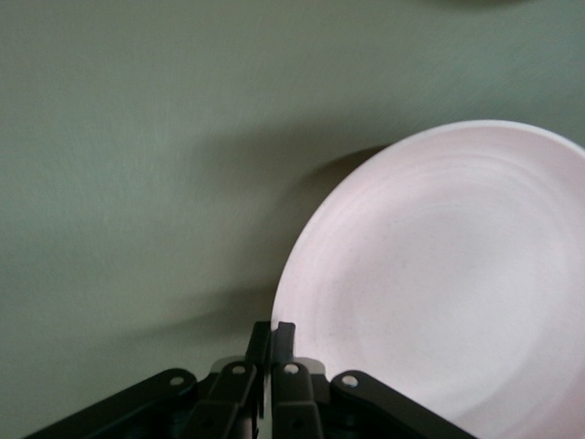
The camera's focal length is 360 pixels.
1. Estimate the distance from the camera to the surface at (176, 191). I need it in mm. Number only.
175
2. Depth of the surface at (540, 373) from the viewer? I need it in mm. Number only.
197
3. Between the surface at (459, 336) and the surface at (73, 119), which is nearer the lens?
surface at (73, 119)
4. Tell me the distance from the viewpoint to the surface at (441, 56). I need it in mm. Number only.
176
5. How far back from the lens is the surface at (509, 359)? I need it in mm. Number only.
197
